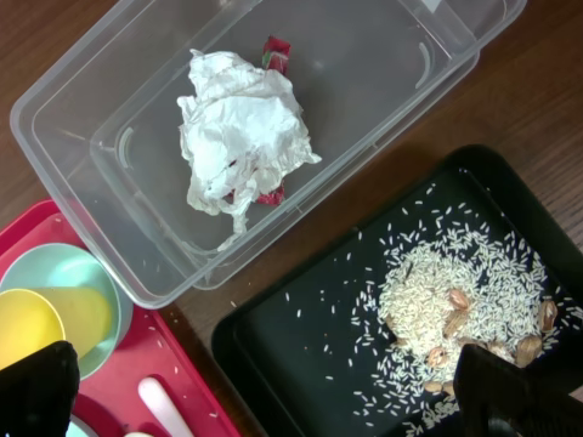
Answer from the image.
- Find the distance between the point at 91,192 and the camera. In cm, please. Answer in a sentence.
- The distance between the camera and the point at 91,192 comes out to 30.7 centimetres.
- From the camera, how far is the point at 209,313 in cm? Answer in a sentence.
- By my estimate, the point at 209,313 is 35.8 centimetres from the camera.
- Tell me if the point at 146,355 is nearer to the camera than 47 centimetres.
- yep
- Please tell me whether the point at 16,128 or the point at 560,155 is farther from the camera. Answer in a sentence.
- Of the point at 16,128 and the point at 560,155, the one with the larger depth is the point at 560,155.
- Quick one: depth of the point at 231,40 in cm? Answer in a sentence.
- The point at 231,40 has a depth from the camera of 35.7 centimetres.
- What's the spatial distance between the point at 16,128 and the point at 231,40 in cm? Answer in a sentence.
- The Euclidean distance from the point at 16,128 to the point at 231,40 measures 19.4 centimetres.
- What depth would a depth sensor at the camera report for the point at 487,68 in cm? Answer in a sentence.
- Seen from the camera, the point at 487,68 lies at a depth of 34.2 centimetres.
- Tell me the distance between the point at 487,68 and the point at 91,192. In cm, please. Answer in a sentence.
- The actual distance between the point at 487,68 and the point at 91,192 is close to 34.6 centimetres.
